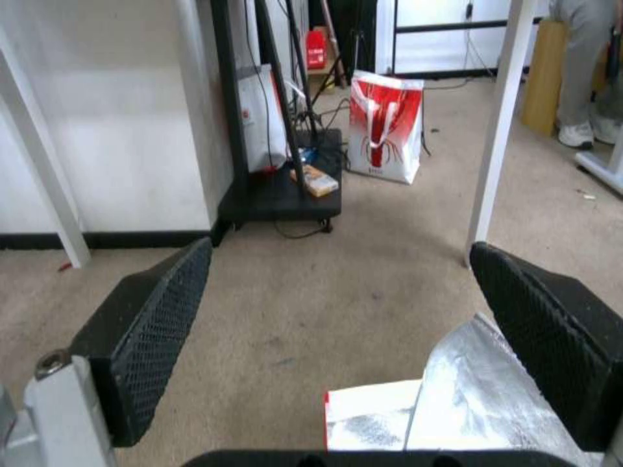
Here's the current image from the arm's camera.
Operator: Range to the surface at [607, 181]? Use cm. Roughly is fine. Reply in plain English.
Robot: Looking through the camera, the surface at [607, 181] is about 116 cm away.
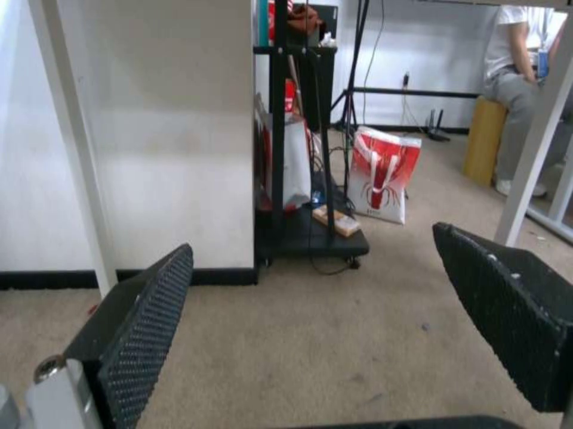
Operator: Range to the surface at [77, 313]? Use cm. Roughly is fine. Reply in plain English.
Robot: Looking through the camera, the surface at [77, 313] is about 83 cm away.
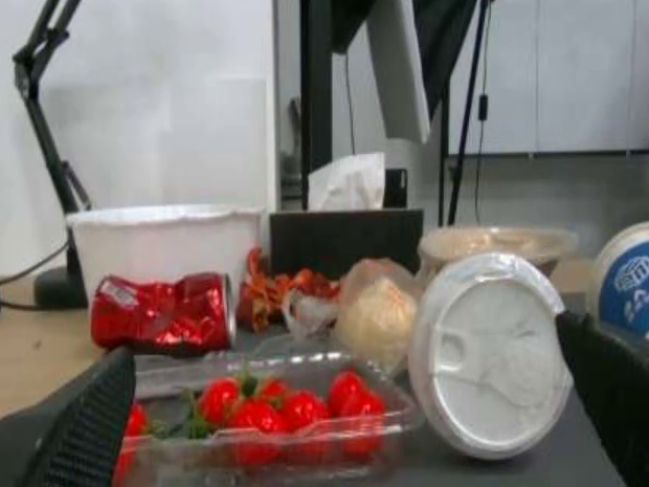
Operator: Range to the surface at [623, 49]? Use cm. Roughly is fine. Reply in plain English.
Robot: Looking through the camera, the surface at [623, 49] is about 261 cm away.
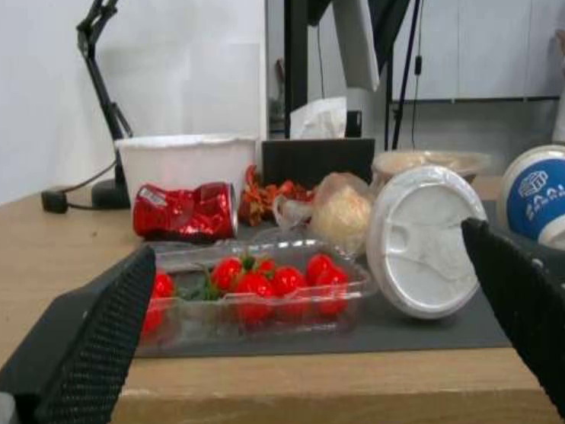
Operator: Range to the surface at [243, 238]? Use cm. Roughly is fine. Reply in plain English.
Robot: Looking through the camera, the surface at [243, 238] is about 45 cm away.
